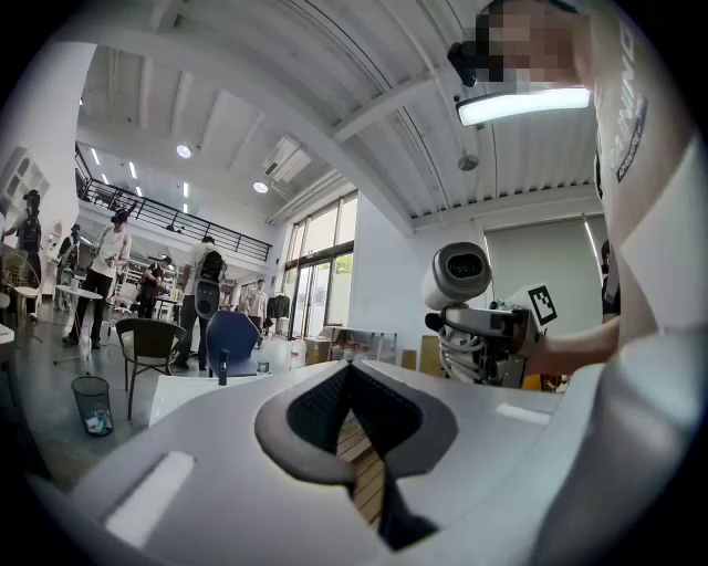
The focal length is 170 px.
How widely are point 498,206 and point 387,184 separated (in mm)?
1672

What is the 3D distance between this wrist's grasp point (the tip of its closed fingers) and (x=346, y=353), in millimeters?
2506

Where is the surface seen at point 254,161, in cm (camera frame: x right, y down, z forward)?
(-330.6, -409.2, 452.9)

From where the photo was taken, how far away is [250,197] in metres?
5.674

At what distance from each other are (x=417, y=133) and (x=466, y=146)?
1.807 feet

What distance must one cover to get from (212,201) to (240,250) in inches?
83.74

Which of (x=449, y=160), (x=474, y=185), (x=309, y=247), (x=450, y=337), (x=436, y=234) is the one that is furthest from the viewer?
(x=309, y=247)

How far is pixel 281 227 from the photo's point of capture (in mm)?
6354

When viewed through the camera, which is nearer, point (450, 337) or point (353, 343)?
point (450, 337)

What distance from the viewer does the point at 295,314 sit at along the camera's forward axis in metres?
4.952

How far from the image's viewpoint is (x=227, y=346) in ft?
3.693

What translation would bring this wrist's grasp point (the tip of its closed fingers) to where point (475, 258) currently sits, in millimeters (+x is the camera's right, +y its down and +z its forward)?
(131, -79, 53)

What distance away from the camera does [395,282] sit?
2.801m

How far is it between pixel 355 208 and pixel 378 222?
1388 mm

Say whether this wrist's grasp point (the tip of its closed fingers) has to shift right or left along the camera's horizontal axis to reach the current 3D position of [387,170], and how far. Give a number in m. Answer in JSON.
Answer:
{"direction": "right", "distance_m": 0.433}

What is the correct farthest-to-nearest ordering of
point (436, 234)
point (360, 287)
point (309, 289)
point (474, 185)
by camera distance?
1. point (309, 289)
2. point (360, 287)
3. point (436, 234)
4. point (474, 185)

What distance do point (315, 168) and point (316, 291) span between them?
155.35 inches

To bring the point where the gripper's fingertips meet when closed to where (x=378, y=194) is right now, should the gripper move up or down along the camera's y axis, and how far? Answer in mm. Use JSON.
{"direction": "up", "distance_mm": 1120}

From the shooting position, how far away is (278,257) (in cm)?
588.3

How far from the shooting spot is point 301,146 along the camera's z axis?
3802 mm

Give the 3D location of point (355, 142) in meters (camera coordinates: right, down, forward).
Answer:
(0.041, -1.445, 1.437)

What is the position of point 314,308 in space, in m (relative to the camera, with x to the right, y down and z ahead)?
(-1.020, 0.767, 4.506)

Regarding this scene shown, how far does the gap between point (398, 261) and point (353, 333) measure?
146.3 cm

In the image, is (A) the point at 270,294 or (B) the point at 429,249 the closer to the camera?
(B) the point at 429,249

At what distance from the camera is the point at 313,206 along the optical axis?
530.1cm

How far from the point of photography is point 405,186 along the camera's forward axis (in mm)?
2023

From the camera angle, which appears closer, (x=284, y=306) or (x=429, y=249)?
(x=429, y=249)
